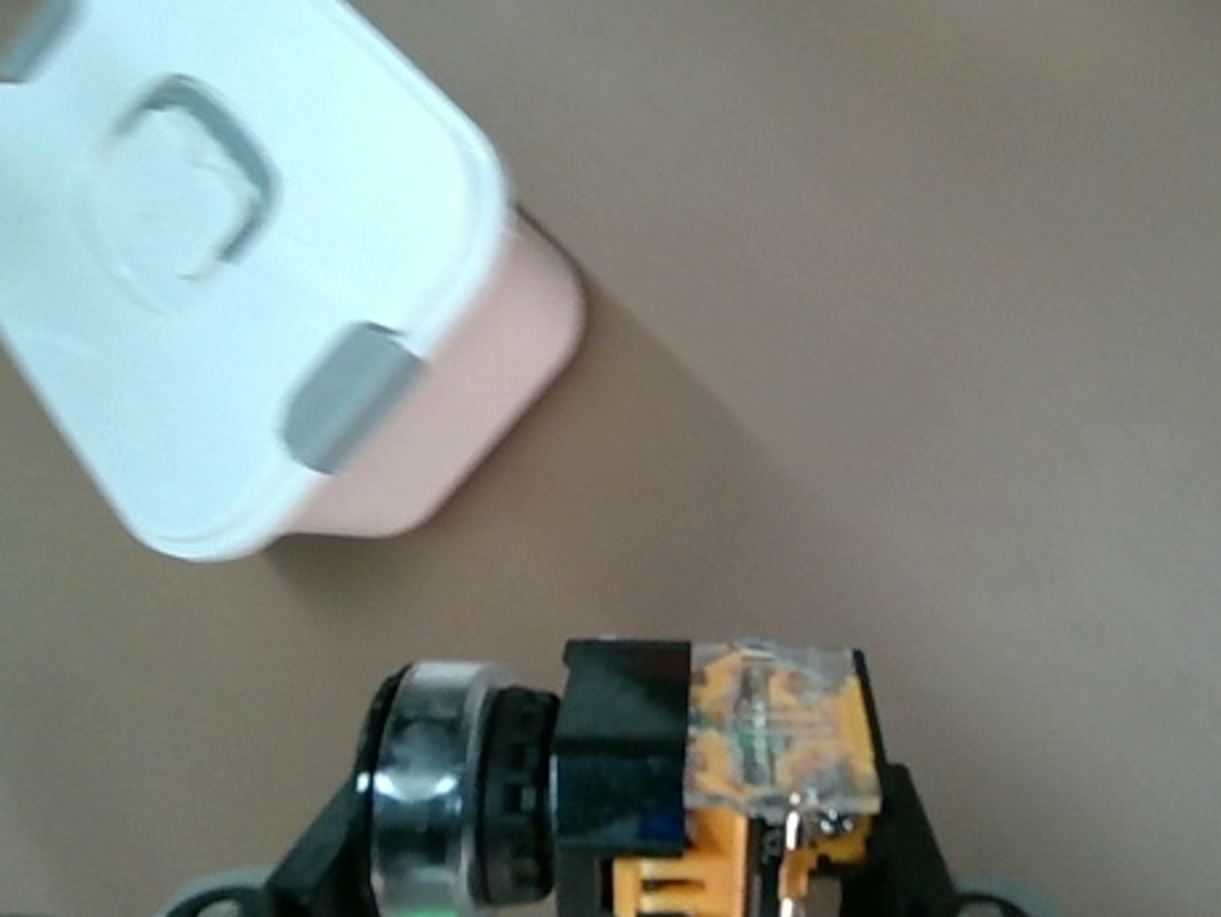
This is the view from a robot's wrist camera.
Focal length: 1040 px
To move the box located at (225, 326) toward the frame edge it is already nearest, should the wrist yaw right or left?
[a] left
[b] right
[b] right
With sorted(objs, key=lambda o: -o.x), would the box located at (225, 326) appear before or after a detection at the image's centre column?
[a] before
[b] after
[b] after
